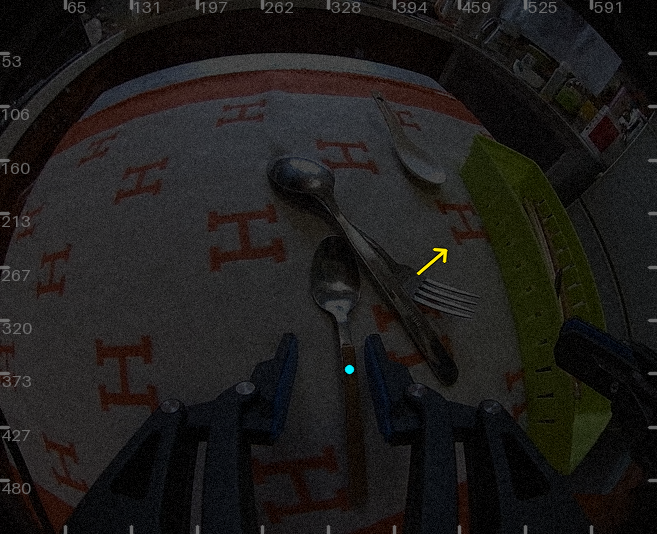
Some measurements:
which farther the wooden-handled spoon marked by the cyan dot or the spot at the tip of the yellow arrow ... spot at the tip of the yellow arrow
